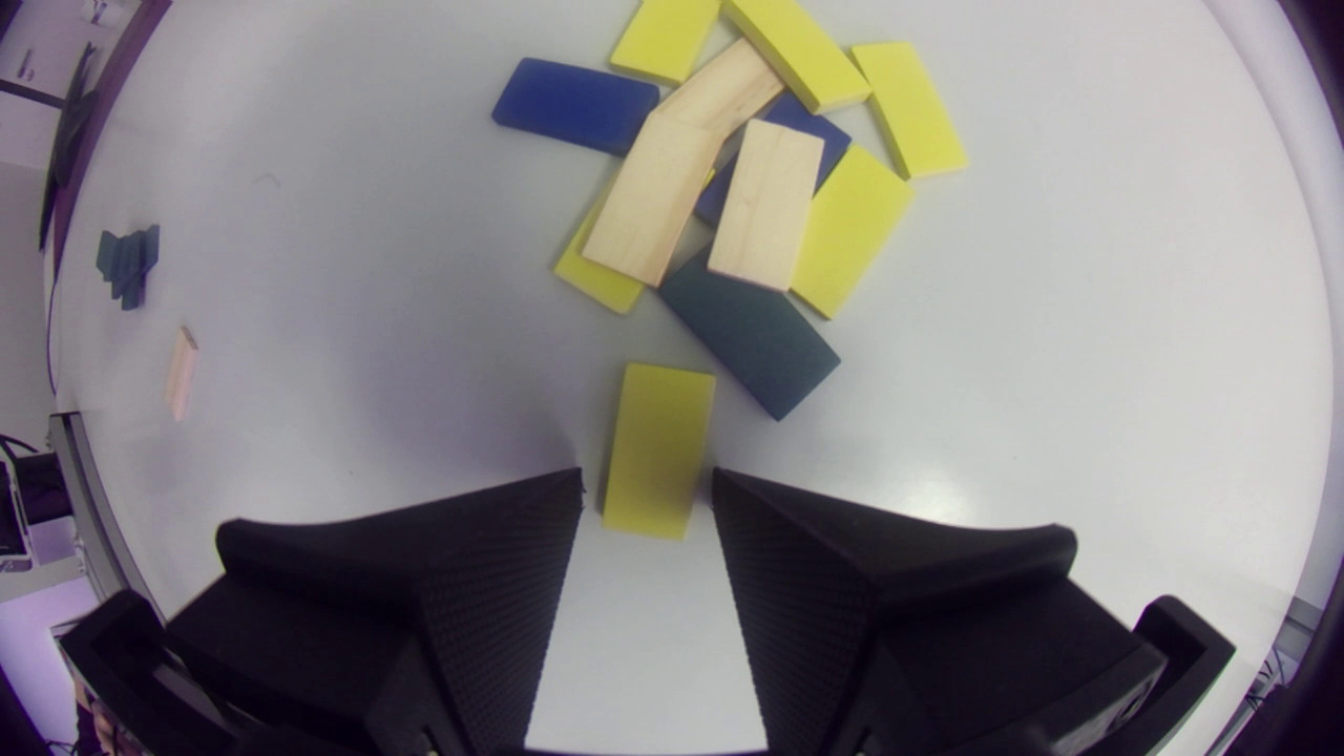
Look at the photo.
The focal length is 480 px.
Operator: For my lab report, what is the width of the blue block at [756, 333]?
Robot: Best guess: 2.1 cm.
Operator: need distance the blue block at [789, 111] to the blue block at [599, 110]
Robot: Straight line: 4.8 cm.
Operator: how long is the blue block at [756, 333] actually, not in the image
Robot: Approximately 4.1 cm.
